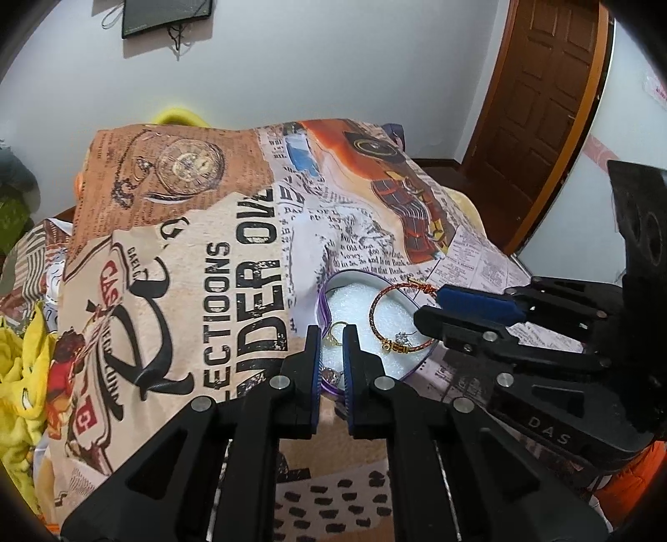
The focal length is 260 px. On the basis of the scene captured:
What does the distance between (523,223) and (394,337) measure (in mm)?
1201

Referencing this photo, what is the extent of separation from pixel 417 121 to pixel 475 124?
1.931 ft

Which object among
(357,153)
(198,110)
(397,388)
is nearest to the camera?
(397,388)

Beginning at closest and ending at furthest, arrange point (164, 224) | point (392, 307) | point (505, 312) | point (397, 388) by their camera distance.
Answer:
1. point (397, 388)
2. point (505, 312)
3. point (392, 307)
4. point (164, 224)

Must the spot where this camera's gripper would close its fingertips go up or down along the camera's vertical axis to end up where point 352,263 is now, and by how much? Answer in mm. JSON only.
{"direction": "up", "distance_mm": 40}

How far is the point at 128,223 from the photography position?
0.923ft

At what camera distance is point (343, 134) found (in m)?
0.56

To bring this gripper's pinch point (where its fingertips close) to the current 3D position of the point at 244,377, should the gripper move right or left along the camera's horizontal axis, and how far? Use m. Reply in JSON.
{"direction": "left", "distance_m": 0.060}

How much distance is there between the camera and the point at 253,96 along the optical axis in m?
0.98

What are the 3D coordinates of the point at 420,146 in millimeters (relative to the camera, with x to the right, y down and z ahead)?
(650, -917, 1699)

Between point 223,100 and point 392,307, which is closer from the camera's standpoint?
point 392,307

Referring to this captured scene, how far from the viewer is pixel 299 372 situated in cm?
8.8

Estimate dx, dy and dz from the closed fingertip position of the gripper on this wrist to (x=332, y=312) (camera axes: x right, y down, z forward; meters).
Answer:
(-0.001, 0.000, 0.070)

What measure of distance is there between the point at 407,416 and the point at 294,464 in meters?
0.11

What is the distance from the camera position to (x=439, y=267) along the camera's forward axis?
0.913 feet

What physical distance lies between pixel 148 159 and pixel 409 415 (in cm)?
49.5

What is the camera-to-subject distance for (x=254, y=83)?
36.64 inches

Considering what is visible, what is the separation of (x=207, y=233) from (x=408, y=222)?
244mm

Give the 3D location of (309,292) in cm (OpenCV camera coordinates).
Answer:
(-2.0, 1.9, 21.0)

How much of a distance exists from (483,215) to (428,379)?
69.41 inches

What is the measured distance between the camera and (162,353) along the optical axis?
149mm

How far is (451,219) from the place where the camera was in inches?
14.26

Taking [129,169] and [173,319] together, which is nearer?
[173,319]

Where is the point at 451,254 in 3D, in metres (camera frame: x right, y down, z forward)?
(0.150, -0.018, 0.304)

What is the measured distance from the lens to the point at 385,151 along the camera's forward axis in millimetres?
563

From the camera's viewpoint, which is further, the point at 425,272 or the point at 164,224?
the point at 164,224

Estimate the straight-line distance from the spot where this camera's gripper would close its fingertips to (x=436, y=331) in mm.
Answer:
57
